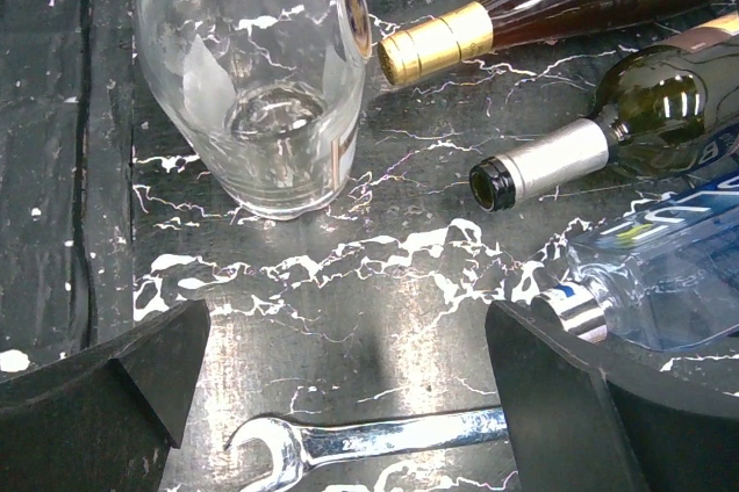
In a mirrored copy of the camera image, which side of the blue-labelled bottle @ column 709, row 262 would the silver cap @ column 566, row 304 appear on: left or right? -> Right.
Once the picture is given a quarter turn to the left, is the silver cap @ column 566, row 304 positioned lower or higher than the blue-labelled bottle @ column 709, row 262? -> Lower.
